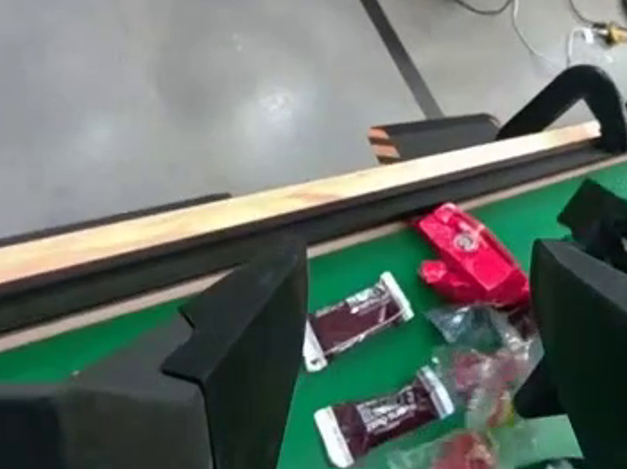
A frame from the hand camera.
How far apart are the jaw tips and the wooden rail located at <153, 237>?
A) 6.4 inches B) 9.5 inches
B)
